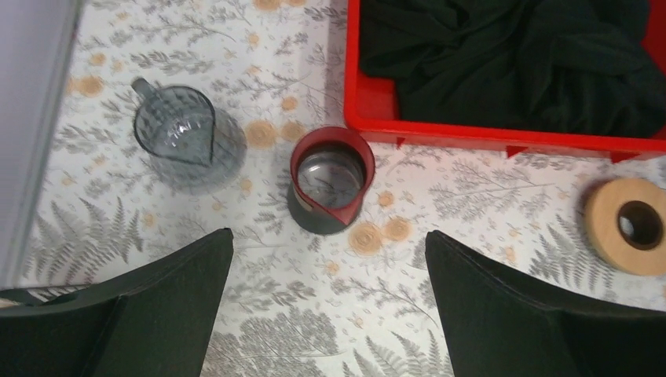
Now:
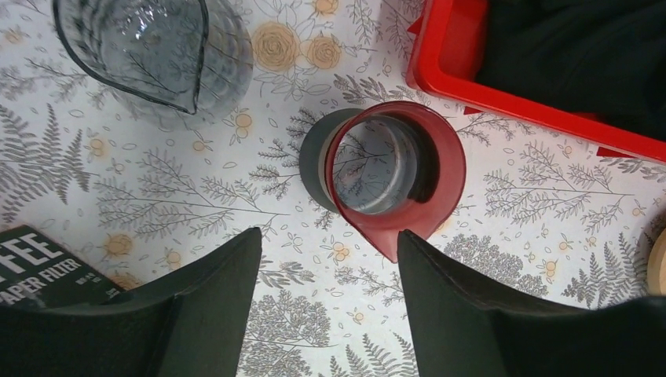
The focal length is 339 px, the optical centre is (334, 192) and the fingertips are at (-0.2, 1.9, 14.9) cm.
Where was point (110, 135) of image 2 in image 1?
[157, 210]
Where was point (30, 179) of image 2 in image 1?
[104, 250]
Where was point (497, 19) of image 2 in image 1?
[400, 89]
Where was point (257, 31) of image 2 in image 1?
[247, 127]
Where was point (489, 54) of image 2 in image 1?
[401, 108]
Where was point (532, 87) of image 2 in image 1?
[437, 122]
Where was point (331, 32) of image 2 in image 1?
[296, 119]
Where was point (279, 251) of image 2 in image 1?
[284, 275]
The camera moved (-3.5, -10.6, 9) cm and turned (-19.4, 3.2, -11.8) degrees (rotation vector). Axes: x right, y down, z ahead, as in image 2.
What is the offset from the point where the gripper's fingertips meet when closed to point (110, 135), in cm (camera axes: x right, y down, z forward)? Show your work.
In image 1: (157, 210)
Lens distortion: small
With the camera's turn undone = (157, 210) rotated by (19.4, -3.2, 11.8) degrees = (133, 49)
Shift in y = 49 - 135 = -86 px
Pixels from centre = 49 - 192 = -143 px
Depth = (focal length * move down - pixels from centre * move ahead) / shift = (339 * (-10.6) - (-143) * 9) / (-86) = (-3593.4 - (-1287)) / (-86) = -2306.4 / (-86) = 26.8 cm
Right of the camera ~ -18.0 cm
Down from the camera ~ -4.5 cm
Offset = (right, down, depth) - fingertips = (-18.0, -4.5, 26.8) - (-0.2, 1.9, 14.9) = (-17.8, -6.4, 11.9) cm
Between the fingers? no
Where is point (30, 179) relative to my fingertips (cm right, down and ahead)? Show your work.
In image 1: (104, 250)
Lens distortion: small
With the camera's turn undone = (104, 250) rotated by (19.4, -3.2, 11.8) degrees = (74, 81)
Shift in y = 81 - 179 = -98 px
Pixels from centre = 81 - 192 = -111 px
Depth = (focal length * move down - pixels from centre * move ahead) / shift = (339 * (-10.6) - (-111) * 9) / (-98) = (-3593.4 - (-999)) / (-98) = -2594.4 / (-98) = 26.5 cm
Right of the camera ~ -24.2 cm
Down from the camera ~ -1.0 cm
Offset = (right, down, depth) - fingertips = (-24.2, -1.0, 26.5) - (-0.2, 1.9, 14.9) = (-24.0, -2.9, 11.6) cm
Between the fingers? no
